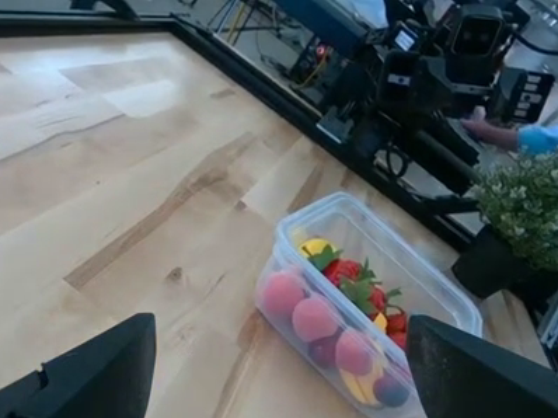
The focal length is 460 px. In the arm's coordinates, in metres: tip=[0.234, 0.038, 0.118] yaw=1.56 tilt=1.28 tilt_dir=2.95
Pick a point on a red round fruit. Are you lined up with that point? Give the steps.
Red round fruit: pixel (314, 317)
Spot straight below the gripper: below the picture
Offset right in the picture ≈ 0.119 m
Offset up in the picture ≈ 0.152 m
Picture right, in the arm's axes = (cos(yaw), sin(yaw)) = (cos(1.56), sin(1.56)) = (0.011, 1.000)
Picture up, in the arm's axes = (-sin(yaw), cos(yaw)) = (-1.000, 0.011)
Move = offset right * picture right + offset up * picture up = 0.119 * (0.011, 1.000) + 0.152 * (-1.000, 0.011) = (-0.151, 0.121) m
Goal = tip + move = (0.234, 0.038) + (-0.151, 0.121) = (0.083, 0.159) m
Length of the move = sqrt((-0.151)^2 + 0.121^2) = 0.193 m
Lined up (within 0.02 m)? 0.193 >= 0.02, so no
